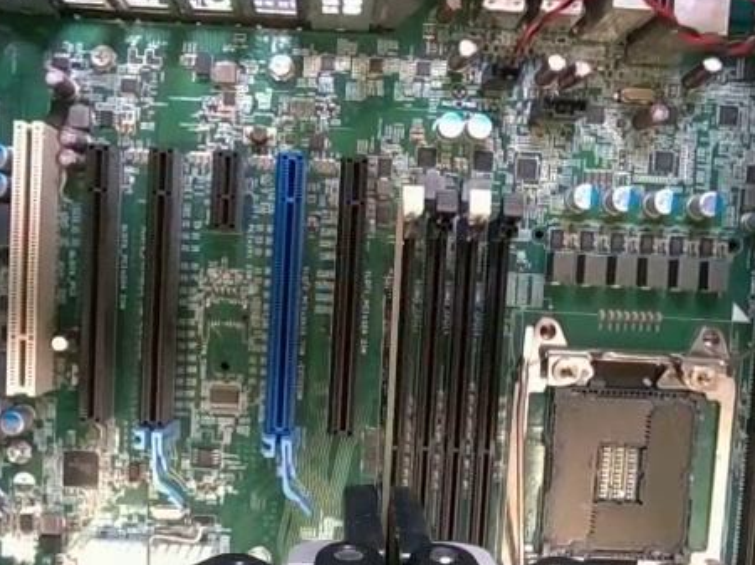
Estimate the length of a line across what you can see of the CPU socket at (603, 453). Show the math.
Actual size ≈ 7.7 cm
Edge pixels: (509, 447), (730, 462)
Size in pixels = √((730 − 509)² + (462 − 447)²) = 222 px
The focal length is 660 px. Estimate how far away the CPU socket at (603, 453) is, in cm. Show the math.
Depth = focal length × actual size ÷ size in pixels = 660 × 7.7 ÷ 222 = 22.9 cm
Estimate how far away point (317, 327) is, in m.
0.22
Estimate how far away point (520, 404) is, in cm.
21.7
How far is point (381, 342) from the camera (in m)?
0.22
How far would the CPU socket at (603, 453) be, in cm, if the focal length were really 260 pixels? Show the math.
Depth = focal length × actual size ÷ size in pixels = 260 × 7.7 ÷ 222 = 9.0 cm
